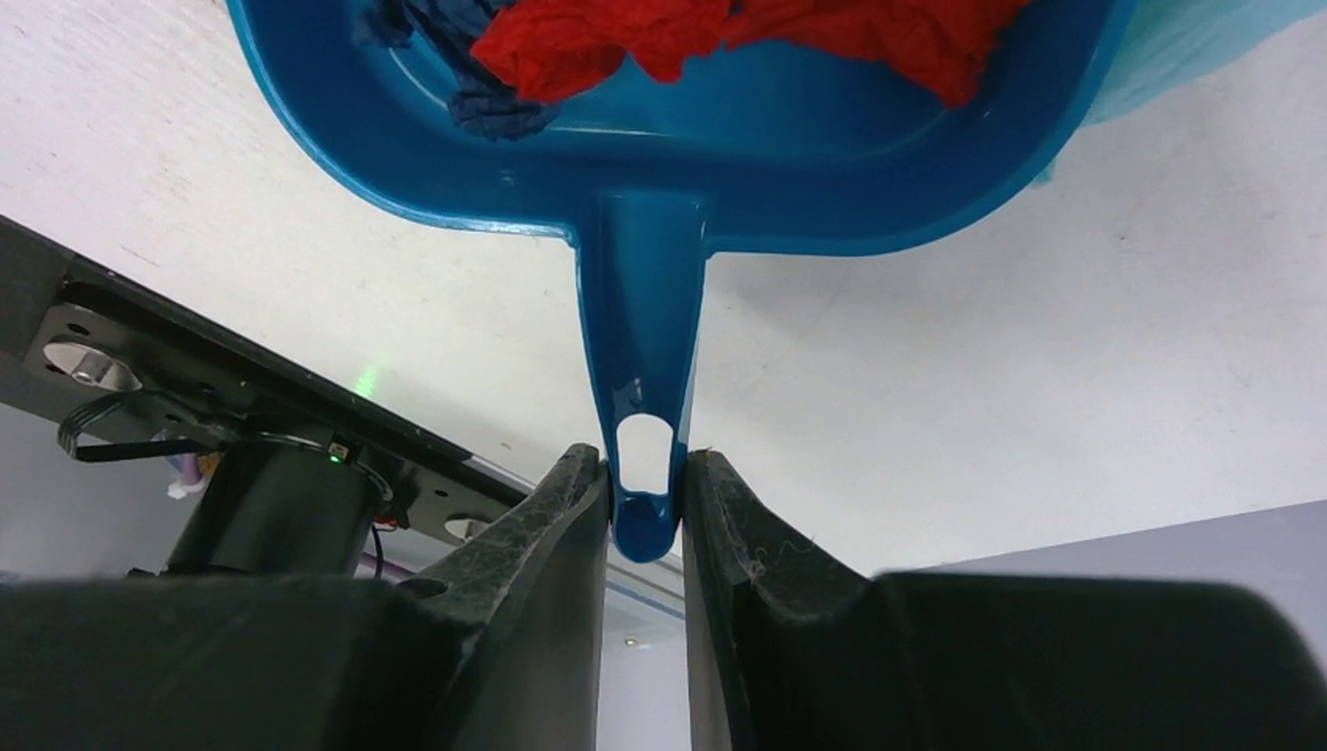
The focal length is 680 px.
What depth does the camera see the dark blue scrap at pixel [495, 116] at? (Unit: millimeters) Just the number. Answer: 116
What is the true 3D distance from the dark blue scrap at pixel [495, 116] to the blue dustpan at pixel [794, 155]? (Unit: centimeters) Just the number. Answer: 5.2
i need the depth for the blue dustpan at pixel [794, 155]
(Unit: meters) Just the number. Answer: 0.118
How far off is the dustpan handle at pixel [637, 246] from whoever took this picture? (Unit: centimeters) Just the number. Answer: 10.9
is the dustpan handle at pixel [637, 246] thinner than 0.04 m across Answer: Yes
